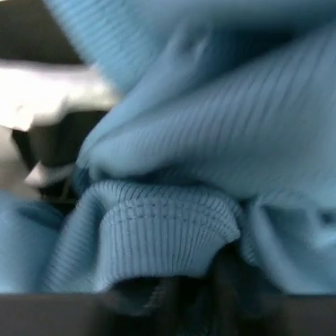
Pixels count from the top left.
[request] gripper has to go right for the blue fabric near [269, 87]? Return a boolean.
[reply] true
